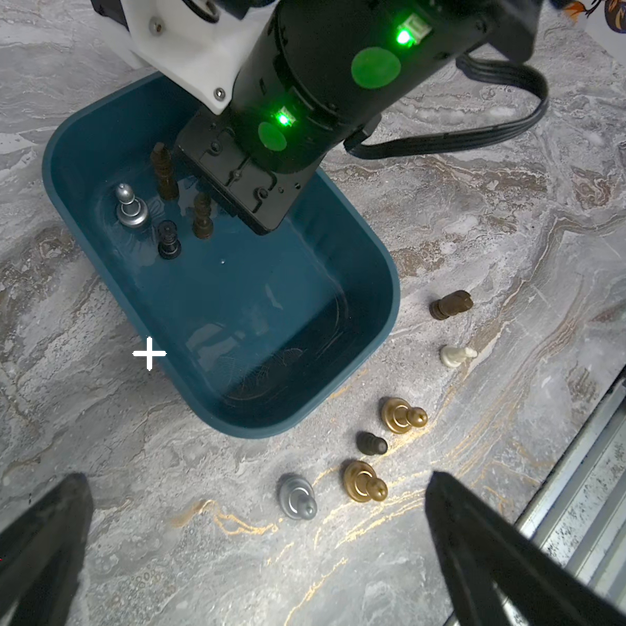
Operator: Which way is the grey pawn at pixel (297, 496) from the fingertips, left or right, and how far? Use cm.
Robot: right 2.3
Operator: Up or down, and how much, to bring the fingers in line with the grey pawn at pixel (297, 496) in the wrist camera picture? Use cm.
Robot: down 13.0
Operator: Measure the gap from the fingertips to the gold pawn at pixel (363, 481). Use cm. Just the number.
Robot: 18.3
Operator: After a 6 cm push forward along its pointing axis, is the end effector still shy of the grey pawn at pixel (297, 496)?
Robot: yep
